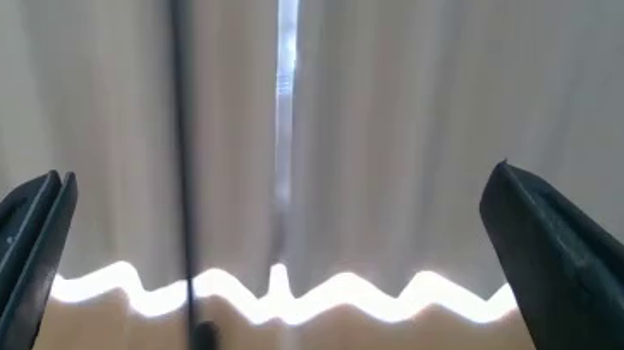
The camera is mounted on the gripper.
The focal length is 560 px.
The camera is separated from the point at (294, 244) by 102 cm.
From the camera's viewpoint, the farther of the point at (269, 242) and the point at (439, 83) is the point at (269, 242).
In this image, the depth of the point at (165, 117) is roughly 89 cm.
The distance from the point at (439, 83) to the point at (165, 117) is 43 cm.
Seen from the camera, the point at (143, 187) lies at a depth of 95 cm.
